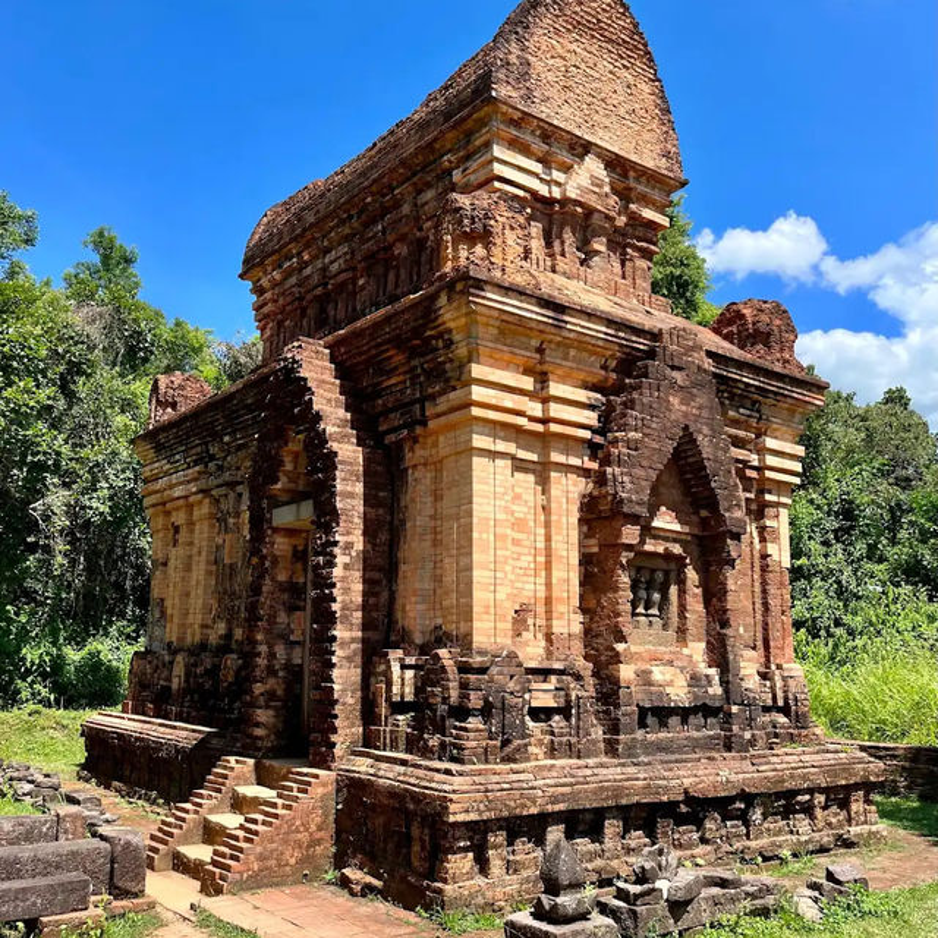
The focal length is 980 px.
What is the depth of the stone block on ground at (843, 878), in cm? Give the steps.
Edge pixels: (824, 874), (867, 878)
Physical size ~ 37.9 cm
Size in the image = sqrt((867 - 824)**2 + (878 - 874)**2) = 43 px
Distance from the camera = focal length * physical size / size in the image = 980 * 37.9 / 43 = 863.8 cm
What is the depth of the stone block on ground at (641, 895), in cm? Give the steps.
Edge pixels: (614, 893), (663, 896)
Physical size ~ 37.3 cm
Size in the image = sqrt((663 - 614)**2 + (896 - 893)**2) = 49 px
Distance from the camera = focal length * physical size / size in the image = 980 * 37.3 / 49 = 746.0 cm
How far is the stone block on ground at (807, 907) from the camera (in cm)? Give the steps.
Edge pixels: (804, 888), (804, 920)
Physical size ~ 26.5 cm
Size in the image = 920 - 888 = 32 px
Distance from the camera = focal length * physical size / size in the image = 980 * 26.5 / 32 = 811.6 cm
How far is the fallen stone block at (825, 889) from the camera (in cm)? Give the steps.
Edge pixels: (805, 885), (849, 896)
Physical size ~ 38.7 cm
Size in the image = sqrt((849 - 805)**2 + (896 - 885)**2) = 45 px
Distance from the camera = focal length * physical size / size in the image = 980 * 38.7 / 45 = 842.8 cm
